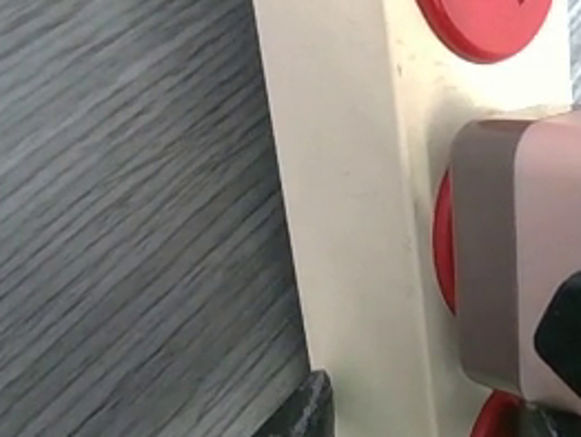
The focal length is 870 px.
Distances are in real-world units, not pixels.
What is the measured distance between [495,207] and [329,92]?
0.101 feet

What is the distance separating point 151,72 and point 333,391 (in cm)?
5.9

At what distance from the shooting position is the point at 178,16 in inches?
5.81

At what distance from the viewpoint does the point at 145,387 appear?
14.2cm

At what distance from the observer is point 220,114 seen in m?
0.15

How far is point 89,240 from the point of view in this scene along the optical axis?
0.14 meters

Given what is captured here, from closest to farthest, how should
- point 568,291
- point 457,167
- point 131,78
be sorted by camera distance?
point 568,291, point 457,167, point 131,78

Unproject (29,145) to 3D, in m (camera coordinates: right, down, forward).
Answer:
(-0.036, -0.010, 0.132)

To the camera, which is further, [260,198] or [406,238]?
[260,198]

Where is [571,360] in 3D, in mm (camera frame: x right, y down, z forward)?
(34, 17, 103)

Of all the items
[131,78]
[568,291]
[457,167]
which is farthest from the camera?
[131,78]

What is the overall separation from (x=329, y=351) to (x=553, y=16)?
66 millimetres

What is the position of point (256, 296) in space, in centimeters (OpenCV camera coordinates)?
(-0.6, 1.4, 15.6)

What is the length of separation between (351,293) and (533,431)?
38 mm

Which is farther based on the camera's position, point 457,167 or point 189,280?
point 189,280

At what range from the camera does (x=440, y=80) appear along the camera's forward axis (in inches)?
4.96

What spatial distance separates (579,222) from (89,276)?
2.88 inches

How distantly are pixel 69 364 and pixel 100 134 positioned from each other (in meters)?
0.04

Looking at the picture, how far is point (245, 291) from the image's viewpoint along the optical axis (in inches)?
6.09

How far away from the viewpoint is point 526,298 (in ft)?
0.38

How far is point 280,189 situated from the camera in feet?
0.53

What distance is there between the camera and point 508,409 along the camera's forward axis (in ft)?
0.46

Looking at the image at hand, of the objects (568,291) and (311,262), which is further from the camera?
(311,262)
